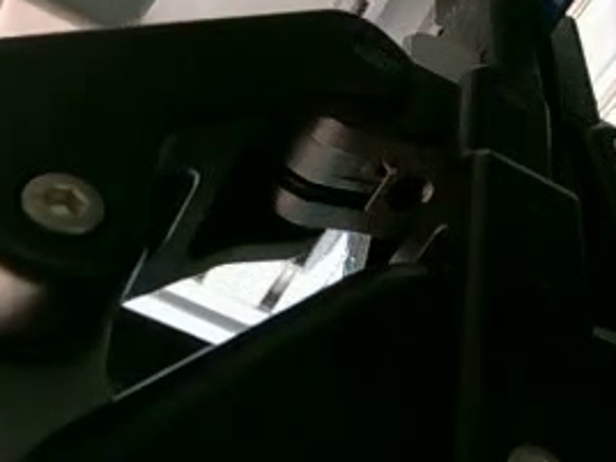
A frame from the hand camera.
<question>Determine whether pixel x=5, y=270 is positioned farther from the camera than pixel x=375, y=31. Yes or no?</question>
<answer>no</answer>
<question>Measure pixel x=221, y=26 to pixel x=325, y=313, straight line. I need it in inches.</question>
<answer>The vector from pixel x=221, y=26 to pixel x=325, y=313 has a length of 1.6 inches.</answer>
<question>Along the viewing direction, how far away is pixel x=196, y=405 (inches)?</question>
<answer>Pixel x=196, y=405 has a depth from the camera of 2.8 inches.</answer>
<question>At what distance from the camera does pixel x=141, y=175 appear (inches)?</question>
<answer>Looking through the camera, pixel x=141, y=175 is about 3.3 inches away.</answer>
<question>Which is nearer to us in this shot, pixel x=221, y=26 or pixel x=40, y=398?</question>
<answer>Between pixel x=221, y=26 and pixel x=40, y=398, the one closer to the camera is pixel x=40, y=398.</answer>
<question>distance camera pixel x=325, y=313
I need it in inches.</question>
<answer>From the lens, pixel x=325, y=313 is about 3.3 inches away.</answer>
